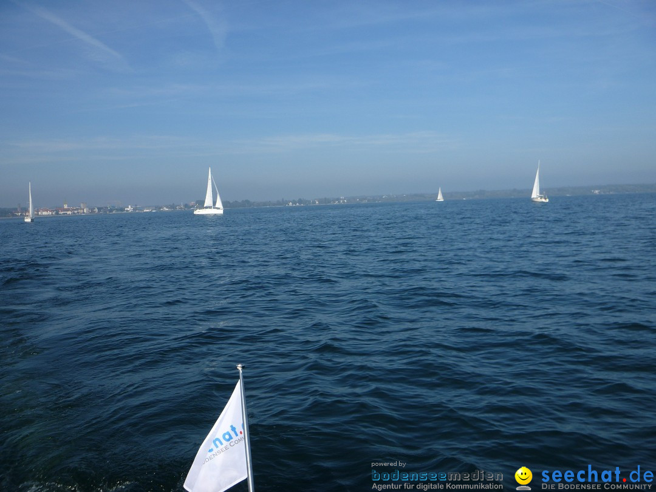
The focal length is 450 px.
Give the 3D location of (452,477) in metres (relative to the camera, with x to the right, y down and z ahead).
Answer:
(2.04, 3.78, 7.41)

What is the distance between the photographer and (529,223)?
62.1m

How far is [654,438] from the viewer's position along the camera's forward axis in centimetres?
819

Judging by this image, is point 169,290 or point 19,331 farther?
point 169,290

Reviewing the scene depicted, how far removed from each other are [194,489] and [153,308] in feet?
51.0

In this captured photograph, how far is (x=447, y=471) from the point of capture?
7.54 m

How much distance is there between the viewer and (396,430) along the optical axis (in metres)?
8.88

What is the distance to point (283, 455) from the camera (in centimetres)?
817

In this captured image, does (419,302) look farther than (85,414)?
Yes

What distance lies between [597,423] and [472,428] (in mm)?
2445

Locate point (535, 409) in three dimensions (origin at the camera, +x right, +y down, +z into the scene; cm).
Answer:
(432, 339, 944)

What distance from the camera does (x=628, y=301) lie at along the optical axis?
1748 cm

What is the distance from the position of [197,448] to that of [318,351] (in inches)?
222

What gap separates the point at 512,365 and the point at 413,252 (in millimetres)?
24661

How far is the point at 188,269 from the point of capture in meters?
32.3

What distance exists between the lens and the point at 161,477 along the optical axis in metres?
7.57

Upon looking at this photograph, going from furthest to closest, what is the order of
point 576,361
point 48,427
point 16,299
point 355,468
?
point 16,299 > point 576,361 > point 48,427 > point 355,468

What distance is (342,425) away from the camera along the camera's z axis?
9.15 meters

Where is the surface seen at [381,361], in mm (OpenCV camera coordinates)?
(1486, 3218, 12680)

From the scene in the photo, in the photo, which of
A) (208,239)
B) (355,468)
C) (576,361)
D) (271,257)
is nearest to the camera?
(355,468)

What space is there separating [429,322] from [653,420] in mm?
7839

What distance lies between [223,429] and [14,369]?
10121 millimetres

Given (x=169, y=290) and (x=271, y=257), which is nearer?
(x=169, y=290)
